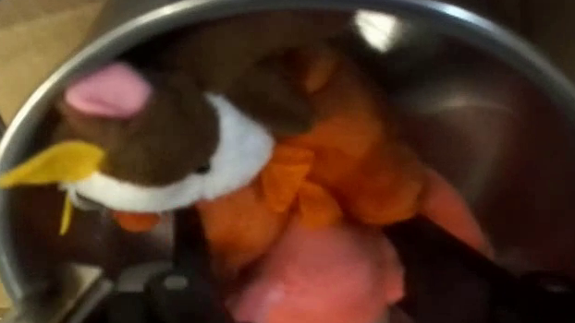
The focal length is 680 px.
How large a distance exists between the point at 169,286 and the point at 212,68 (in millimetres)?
43

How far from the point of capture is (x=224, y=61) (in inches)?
5.15

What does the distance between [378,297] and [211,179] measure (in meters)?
0.043

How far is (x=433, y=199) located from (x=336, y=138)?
27 millimetres

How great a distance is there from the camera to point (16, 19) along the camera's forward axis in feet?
0.551

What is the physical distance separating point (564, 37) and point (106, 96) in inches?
3.99

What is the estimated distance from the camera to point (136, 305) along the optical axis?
0.381ft

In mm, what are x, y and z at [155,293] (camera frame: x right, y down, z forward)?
(-23, 23, 114)

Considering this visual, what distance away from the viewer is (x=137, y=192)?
0.126 metres

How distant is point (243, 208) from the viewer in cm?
14.1

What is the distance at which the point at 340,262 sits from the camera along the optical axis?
0.470 feet

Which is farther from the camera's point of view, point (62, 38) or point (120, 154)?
point (62, 38)

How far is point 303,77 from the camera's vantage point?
0.139 meters

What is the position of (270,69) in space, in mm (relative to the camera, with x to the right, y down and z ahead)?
(-4, -18, 136)

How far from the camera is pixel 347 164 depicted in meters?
0.143
